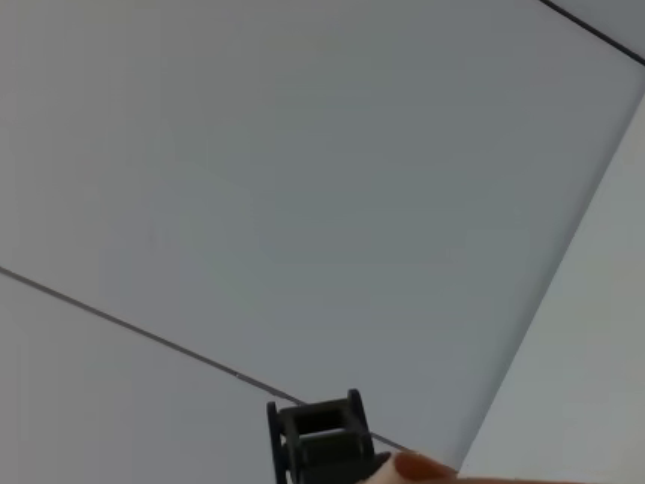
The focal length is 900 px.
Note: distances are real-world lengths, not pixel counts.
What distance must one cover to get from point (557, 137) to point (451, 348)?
0.689 ft

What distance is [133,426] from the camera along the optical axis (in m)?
0.74

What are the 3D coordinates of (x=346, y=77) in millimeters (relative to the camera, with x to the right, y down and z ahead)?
(20, -138, 757)

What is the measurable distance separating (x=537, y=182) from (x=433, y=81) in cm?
13.0

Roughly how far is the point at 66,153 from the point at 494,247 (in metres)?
0.36

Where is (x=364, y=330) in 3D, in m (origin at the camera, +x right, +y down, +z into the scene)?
(0.036, 0.076, 0.774)

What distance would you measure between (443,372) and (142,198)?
11.62 inches

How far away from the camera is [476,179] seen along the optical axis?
0.78 m

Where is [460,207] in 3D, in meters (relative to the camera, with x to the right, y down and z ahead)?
(0.120, -0.030, 0.782)

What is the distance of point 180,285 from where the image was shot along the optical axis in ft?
2.43

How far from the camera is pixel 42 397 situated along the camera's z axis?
72.6 cm

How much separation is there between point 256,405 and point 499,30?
15.02 inches

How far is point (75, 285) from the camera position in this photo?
28.57 inches

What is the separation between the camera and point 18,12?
0.70 m

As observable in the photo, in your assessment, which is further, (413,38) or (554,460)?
(413,38)

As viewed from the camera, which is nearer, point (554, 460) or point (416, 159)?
point (554, 460)

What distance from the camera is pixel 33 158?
71.4cm

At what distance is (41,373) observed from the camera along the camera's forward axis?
724mm

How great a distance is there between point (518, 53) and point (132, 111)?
0.33 meters

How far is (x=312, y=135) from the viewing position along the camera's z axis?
75.5cm

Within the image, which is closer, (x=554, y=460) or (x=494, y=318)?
(x=554, y=460)
